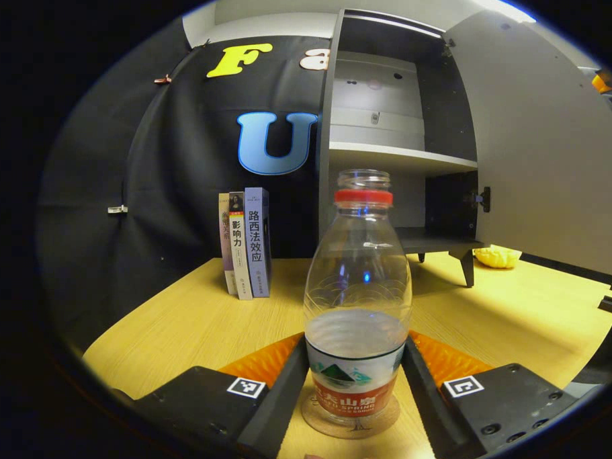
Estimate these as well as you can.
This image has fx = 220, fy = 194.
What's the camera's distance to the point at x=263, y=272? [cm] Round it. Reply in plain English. Roughly 45 cm.
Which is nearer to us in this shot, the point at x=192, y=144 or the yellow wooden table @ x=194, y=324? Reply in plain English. That would be the yellow wooden table @ x=194, y=324.
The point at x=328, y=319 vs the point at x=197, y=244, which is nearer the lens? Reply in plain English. The point at x=328, y=319 is closer to the camera.
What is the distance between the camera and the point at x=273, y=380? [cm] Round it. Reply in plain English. I'd say 8 cm.
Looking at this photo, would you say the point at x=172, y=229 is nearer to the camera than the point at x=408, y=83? No.
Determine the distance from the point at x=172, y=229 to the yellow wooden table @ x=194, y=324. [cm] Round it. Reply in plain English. ~58 cm
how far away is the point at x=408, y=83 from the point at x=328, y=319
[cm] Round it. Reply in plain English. Roughly 90 cm.
